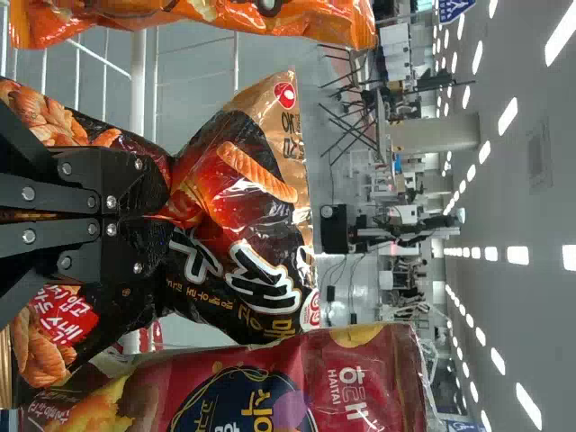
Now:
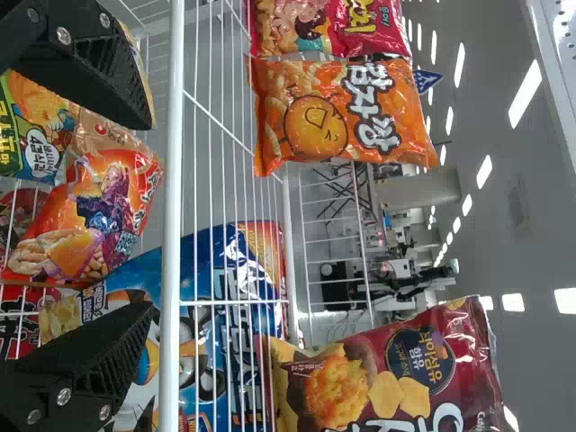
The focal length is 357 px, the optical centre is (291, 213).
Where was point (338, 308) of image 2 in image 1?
[336, 251]
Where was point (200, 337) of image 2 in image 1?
out of view
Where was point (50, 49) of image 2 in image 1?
on the gripper
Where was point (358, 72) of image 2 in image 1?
out of view
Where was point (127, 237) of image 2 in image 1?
out of view
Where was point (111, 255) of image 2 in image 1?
out of view
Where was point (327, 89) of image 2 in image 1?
out of view
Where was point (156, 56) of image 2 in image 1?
out of view
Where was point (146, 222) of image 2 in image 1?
out of view
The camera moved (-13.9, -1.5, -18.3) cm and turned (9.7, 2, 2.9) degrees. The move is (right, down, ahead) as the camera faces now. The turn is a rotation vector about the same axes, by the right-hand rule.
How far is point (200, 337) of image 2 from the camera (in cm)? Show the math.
Match in image 1: out of view, so can't triangulate
Depth ≈ 40.9 cm
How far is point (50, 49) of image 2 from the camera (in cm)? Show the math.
Match in image 1: it moves with the camera, so can't triangulate
Depth ≈ 10.3 cm
